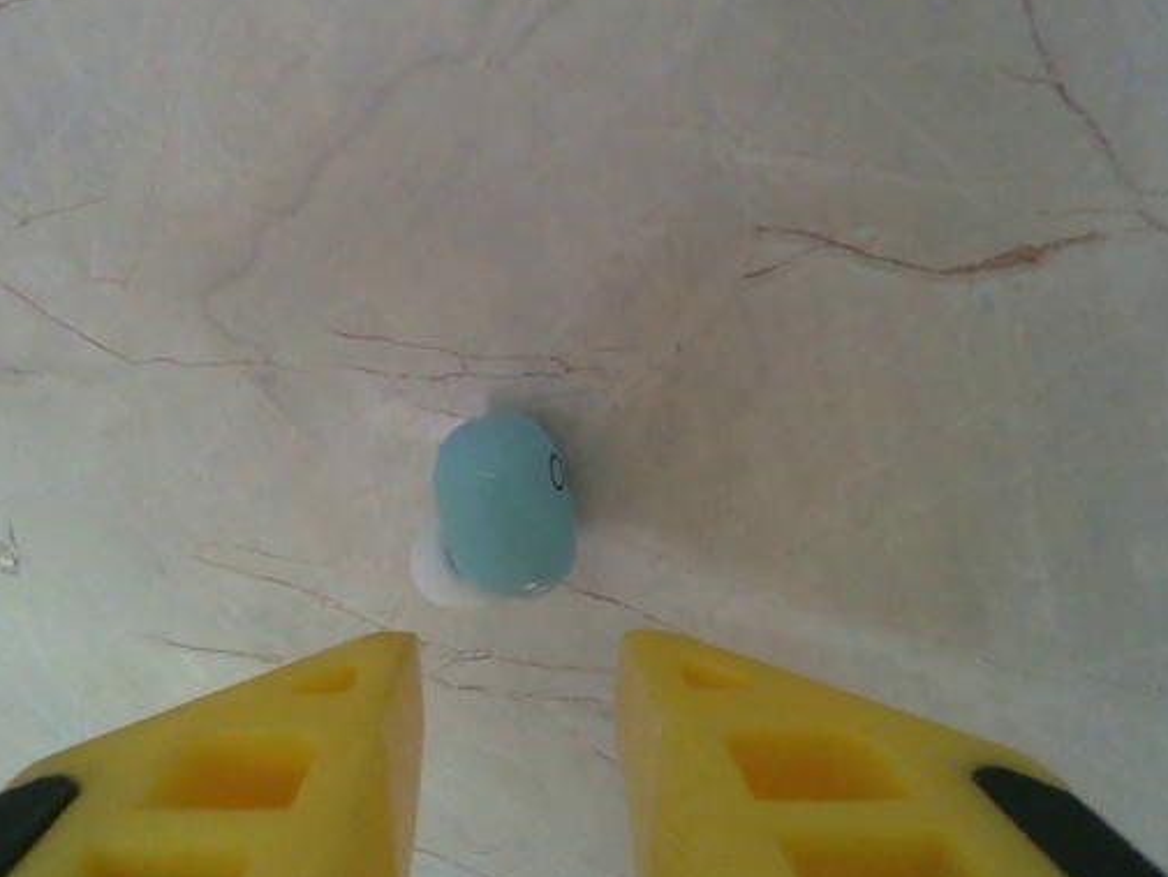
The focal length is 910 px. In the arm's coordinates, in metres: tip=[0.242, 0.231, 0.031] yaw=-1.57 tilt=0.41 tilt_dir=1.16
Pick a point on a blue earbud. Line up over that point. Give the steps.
Blue earbud: at (505, 507)
Spot straight below the gripper: (581, 571)
Error right in the image ≈ -0.005 m
Error up in the image ≈ 0.013 m
Image right, in the arm's axes = (cos(yaw), sin(yaw)) = (cos(-1.57), sin(-1.57)) = (0.001, -1.000)
Image up, in the arm's axes = (-sin(yaw), cos(yaw)) = (1.000, 0.001)
Move = error right × image right + error up × image up = -0.005 × (0.001, -1.000) + 0.013 × (1.000, 0.001) = (0.013, 0.005) m
New position = tip + move = (0.242, 0.231) + (0.013, 0.005) = (0.255, 0.236) m
Length of the move = √(0.013² + 0.005²) = 0.014 m
Already lined up (within 0.02 m)? 0.014 < 0.02, so yes
